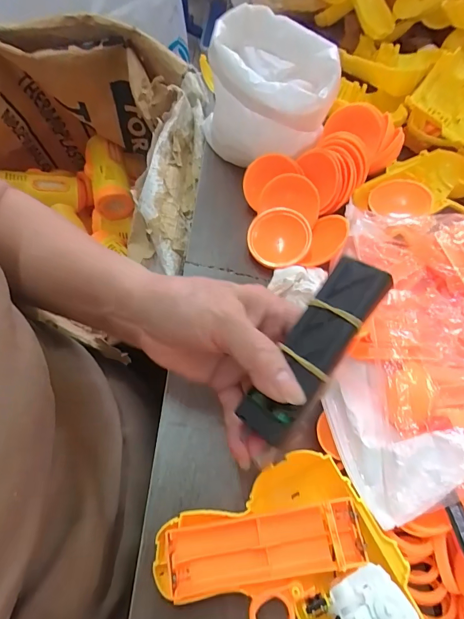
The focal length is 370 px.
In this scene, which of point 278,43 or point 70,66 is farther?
point 70,66

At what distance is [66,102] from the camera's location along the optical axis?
0.500 metres

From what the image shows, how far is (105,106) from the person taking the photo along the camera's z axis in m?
0.522

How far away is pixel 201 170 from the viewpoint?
0.401 m

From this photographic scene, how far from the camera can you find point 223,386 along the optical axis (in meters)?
0.228

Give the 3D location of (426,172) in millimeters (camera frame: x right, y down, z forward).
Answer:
(200, -141, 376)

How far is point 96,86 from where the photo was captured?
49.2 centimetres

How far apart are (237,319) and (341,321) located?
0.056 m

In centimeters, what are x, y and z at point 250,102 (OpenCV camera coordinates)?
(1.6, -17.8, 31.5)

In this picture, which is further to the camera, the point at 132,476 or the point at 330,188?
the point at 330,188

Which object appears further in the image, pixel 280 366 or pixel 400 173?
pixel 400 173

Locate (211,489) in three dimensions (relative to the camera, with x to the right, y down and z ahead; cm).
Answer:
(-1.4, 12.2, 24.8)

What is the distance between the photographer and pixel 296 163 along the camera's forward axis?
34.6cm

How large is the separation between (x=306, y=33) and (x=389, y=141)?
121 mm

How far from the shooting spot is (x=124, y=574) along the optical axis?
0.778 ft

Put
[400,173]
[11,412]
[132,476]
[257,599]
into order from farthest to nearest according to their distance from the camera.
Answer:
[400,173], [132,476], [257,599], [11,412]

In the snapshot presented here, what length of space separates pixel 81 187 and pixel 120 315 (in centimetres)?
48.9

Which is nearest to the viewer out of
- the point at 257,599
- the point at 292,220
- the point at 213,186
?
the point at 257,599

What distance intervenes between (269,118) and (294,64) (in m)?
0.088

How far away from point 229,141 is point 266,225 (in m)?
0.103

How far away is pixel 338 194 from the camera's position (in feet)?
1.086

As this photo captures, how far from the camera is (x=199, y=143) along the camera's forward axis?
0.417 meters

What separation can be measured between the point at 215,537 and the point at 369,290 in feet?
0.566
